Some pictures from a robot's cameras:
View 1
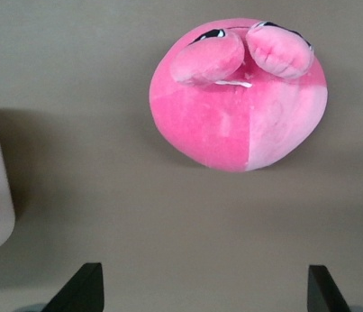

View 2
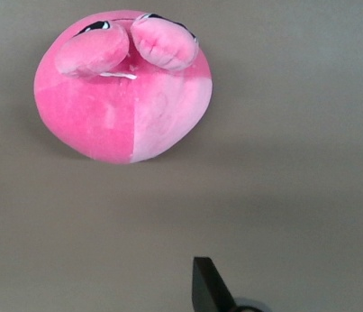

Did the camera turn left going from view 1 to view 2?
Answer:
no
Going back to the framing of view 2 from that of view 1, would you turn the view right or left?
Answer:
right
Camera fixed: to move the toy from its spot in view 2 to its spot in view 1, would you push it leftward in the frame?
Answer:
no
